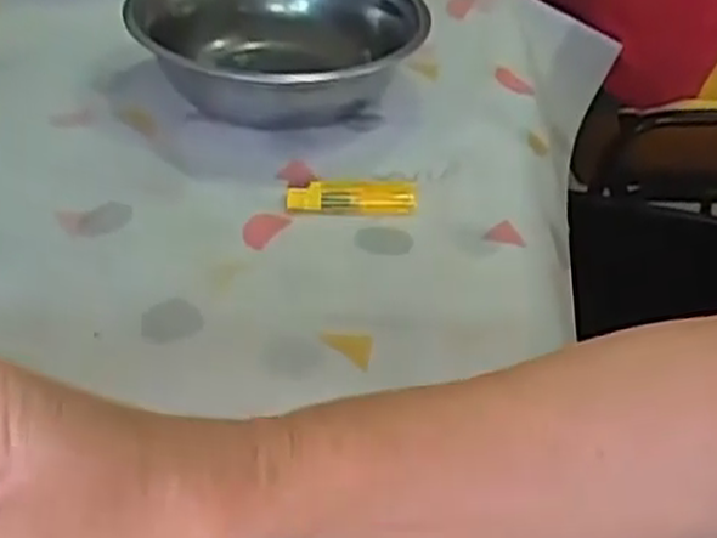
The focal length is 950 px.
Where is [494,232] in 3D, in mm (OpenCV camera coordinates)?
(80, -21, 570)

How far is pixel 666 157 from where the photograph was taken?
1.14 metres

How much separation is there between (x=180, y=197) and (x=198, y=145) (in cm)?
10.2

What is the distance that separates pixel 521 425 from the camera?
0.975 feet

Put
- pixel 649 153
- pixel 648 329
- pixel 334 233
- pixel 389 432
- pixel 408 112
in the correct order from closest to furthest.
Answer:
pixel 389 432
pixel 648 329
pixel 334 233
pixel 408 112
pixel 649 153

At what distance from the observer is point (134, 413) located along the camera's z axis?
0.25 metres

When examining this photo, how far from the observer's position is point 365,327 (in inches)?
19.17

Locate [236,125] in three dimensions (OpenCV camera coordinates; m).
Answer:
(-0.083, -0.096, 0.654)

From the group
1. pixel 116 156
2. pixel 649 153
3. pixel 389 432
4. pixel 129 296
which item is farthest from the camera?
pixel 649 153

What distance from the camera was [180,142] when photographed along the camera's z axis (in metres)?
0.66

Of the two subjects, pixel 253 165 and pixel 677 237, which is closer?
pixel 253 165

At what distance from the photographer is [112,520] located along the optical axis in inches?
9.32

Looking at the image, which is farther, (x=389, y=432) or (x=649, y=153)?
(x=649, y=153)

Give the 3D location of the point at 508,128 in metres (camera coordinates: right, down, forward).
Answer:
(0.106, -0.099, 0.690)

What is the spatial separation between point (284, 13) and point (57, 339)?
360 mm

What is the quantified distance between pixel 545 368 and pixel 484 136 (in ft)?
1.20

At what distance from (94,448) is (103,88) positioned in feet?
1.61

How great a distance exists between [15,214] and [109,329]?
126mm

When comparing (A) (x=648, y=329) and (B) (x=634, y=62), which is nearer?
(A) (x=648, y=329)

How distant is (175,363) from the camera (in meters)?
0.47

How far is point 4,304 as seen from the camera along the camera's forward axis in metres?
0.48

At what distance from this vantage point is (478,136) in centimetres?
65.9
